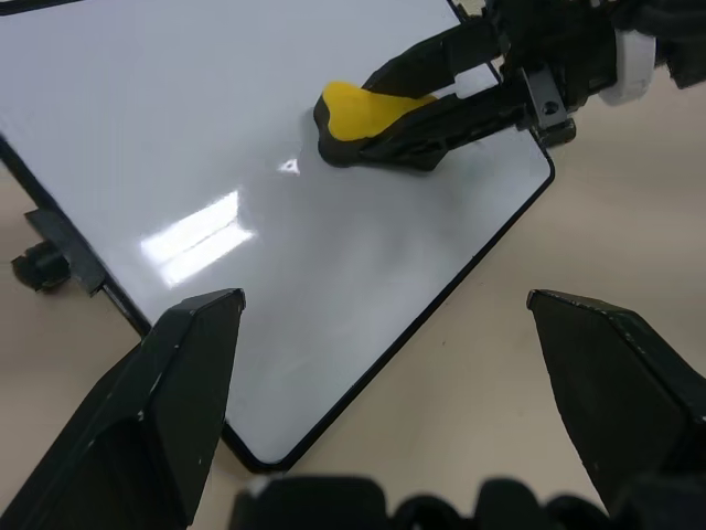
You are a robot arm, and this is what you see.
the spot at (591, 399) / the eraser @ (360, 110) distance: 16.8 cm.
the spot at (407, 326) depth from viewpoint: 21.6 cm.
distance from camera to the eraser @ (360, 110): 20.8 cm.
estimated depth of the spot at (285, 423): 17.5 cm.
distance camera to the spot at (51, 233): 14.7 cm.
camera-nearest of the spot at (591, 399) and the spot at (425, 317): The spot at (591, 399).
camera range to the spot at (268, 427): 17.1 cm.
